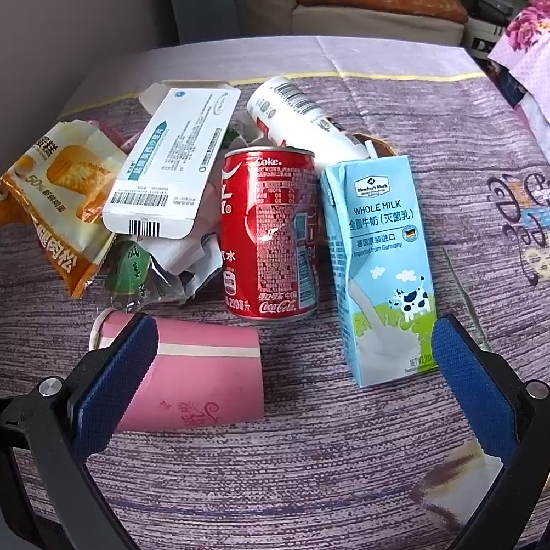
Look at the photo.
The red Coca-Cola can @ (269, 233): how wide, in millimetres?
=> I'd estimate 53 mm.
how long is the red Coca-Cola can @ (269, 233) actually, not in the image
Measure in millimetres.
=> It comes to about 91 mm.
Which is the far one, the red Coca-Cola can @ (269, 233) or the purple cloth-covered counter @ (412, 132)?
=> It's the purple cloth-covered counter.
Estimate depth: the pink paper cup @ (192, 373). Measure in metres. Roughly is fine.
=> Looks like 0.15 m.
